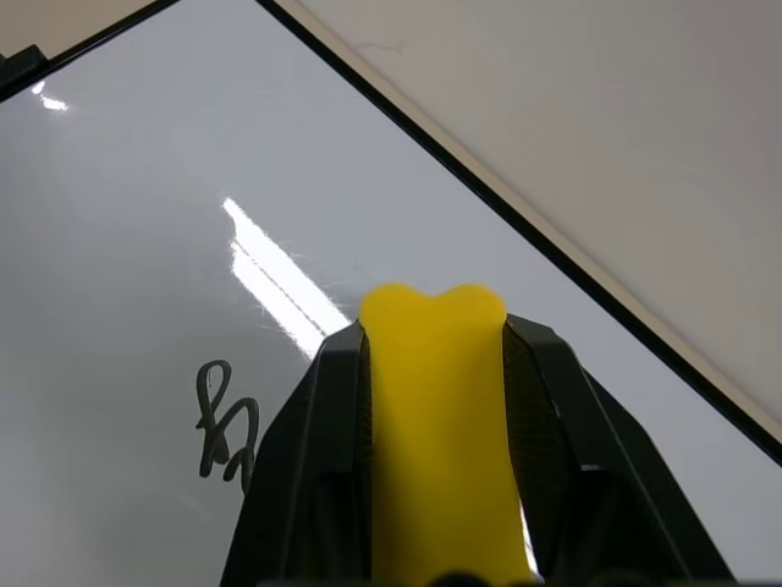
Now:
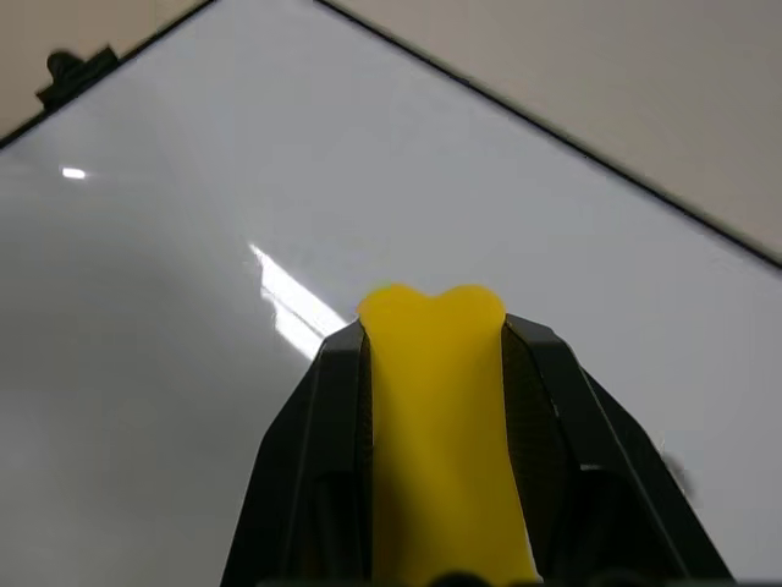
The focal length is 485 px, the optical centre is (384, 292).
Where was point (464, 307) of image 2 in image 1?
moved
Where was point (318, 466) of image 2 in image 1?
on the gripper
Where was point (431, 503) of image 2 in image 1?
moved
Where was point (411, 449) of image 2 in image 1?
moved
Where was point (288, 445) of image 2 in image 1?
on the gripper
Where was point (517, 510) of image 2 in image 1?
on the gripper
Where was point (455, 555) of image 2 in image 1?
moved
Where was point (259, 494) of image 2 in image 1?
on the gripper
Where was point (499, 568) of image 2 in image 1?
on the gripper
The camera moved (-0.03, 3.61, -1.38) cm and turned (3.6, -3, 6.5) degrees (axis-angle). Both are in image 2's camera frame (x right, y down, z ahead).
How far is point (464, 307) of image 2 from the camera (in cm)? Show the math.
In image 1: it moved, so can't triangulate
Estimated depth ~ 9.7 cm
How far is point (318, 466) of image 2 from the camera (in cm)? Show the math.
In image 1: it moves with the camera, so can't triangulate
Estimated depth ~ 6.1 cm
